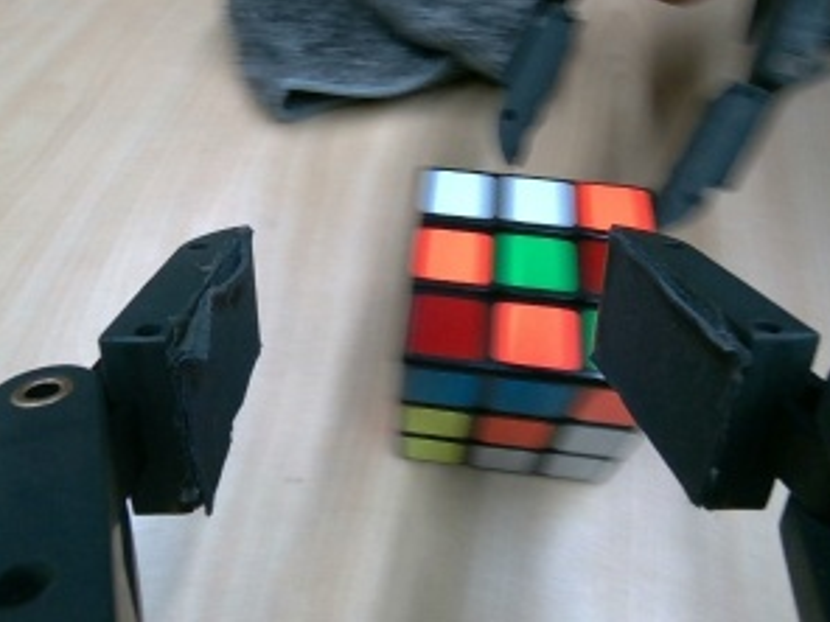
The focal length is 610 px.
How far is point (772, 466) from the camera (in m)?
0.071
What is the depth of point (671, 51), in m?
0.273
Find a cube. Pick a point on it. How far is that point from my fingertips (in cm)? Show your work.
Where the fingertips would meet: at (444, 296), depth ≈ 11.2 cm
Cube: at (517, 318), depth ≈ 13.2 cm
Ahead = object depth − fingertip depth = 13.2 − 11.2 = 2.0 cm
Right of the fingertips ≈ 1.8 cm
Down from the fingertips ≈ 0.5 cm
Straight-line distance = √(ahead² + right² + down²) = √(2.0² + 1.8² + 0.5²) = 2.7 cm
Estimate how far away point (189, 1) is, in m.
0.302
